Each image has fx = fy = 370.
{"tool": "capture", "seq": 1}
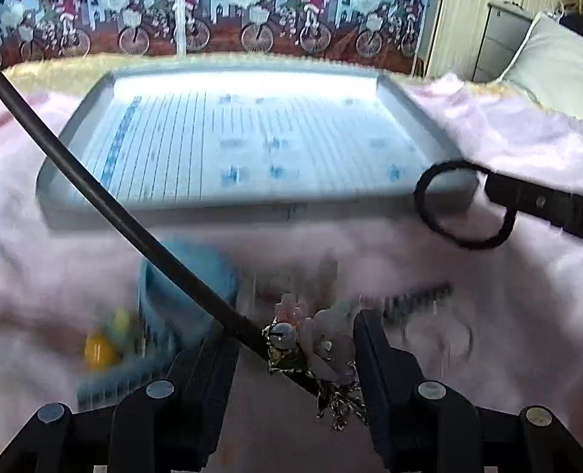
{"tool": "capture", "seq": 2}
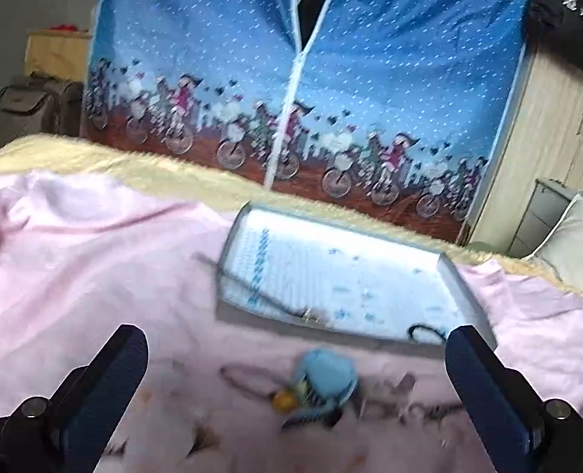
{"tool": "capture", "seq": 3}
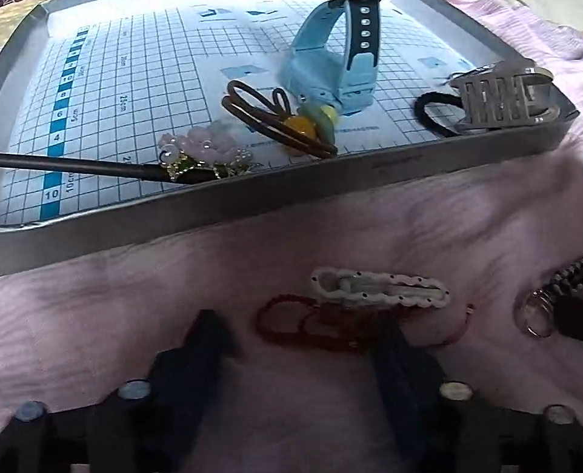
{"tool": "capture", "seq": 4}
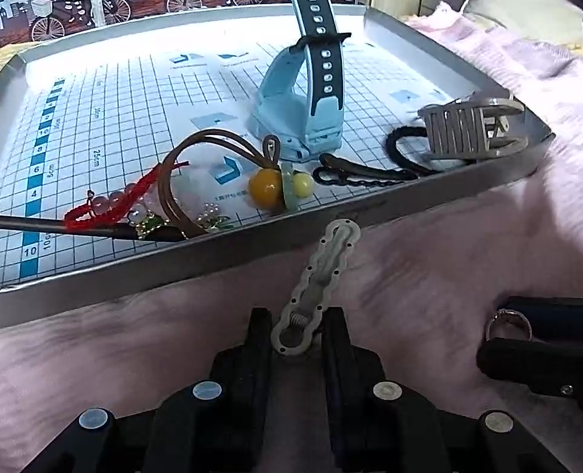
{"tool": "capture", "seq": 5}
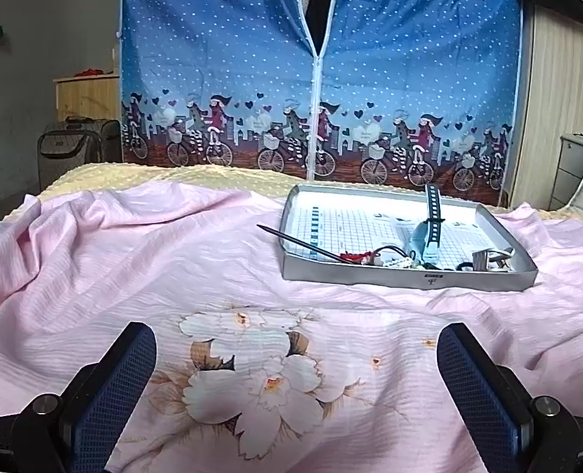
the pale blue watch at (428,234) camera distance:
47cm
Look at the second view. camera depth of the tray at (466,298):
51cm
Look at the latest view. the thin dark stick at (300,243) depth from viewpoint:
47cm
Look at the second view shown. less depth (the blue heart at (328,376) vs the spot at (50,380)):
The spot at (50,380)
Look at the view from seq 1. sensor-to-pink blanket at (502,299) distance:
22cm
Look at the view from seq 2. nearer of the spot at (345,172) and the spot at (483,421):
The spot at (483,421)
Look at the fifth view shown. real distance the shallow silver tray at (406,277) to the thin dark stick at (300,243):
14cm
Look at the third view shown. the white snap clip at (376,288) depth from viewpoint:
13cm
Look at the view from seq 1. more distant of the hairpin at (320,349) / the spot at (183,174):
The spot at (183,174)
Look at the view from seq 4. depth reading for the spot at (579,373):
9cm
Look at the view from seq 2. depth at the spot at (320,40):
108cm
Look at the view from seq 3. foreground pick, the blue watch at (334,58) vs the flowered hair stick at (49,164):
The flowered hair stick
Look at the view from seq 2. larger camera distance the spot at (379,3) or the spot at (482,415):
The spot at (379,3)
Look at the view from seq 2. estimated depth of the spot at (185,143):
122cm
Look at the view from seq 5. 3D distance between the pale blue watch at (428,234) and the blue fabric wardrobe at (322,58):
92cm
